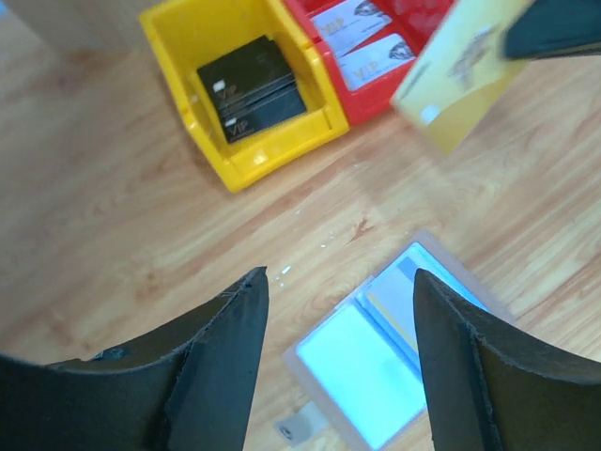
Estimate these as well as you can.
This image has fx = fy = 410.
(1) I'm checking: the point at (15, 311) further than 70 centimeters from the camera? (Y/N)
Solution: N
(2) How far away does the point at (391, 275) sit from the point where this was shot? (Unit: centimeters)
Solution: About 32.3 centimeters.
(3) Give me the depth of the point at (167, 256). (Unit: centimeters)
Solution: Roughly 38.4 centimeters.
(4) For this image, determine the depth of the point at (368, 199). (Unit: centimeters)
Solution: 36.1 centimeters.
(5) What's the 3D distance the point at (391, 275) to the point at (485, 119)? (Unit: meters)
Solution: Close to 0.176 meters.
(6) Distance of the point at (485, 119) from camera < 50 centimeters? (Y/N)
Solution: Y
